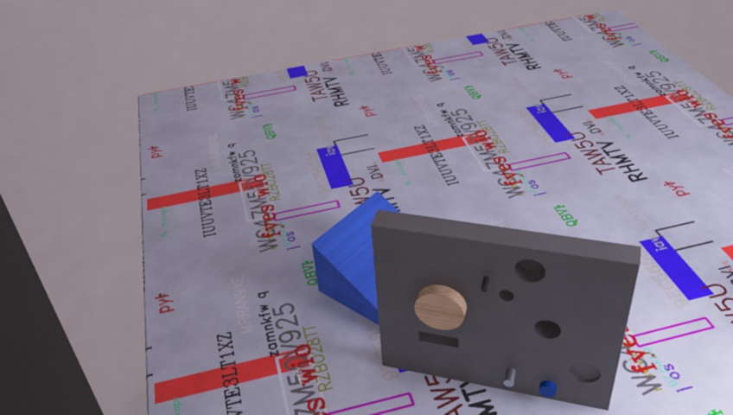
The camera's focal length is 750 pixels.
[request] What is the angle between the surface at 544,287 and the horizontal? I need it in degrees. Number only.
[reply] 90
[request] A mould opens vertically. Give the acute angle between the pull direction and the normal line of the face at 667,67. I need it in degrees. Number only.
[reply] 0
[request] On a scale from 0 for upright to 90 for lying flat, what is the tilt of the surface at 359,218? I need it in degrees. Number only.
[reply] 62
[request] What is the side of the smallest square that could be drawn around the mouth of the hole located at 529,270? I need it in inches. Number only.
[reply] 1
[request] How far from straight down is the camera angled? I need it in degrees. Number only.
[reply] 52
